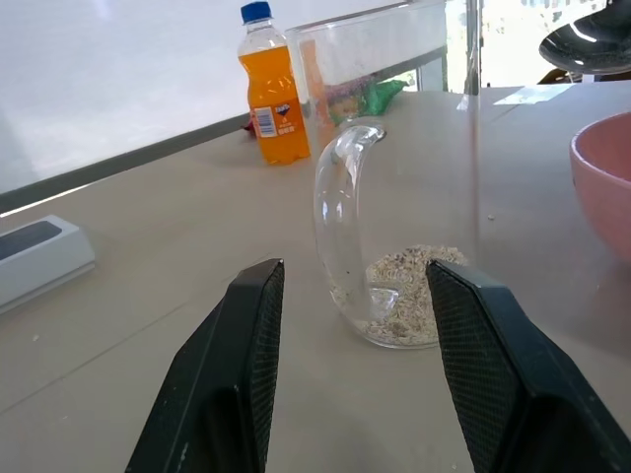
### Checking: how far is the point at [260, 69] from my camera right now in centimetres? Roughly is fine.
Depth: 40 cm.

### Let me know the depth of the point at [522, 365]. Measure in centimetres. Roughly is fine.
Approximately 6 cm.

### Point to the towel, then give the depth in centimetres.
No towel in view, so I can't say.

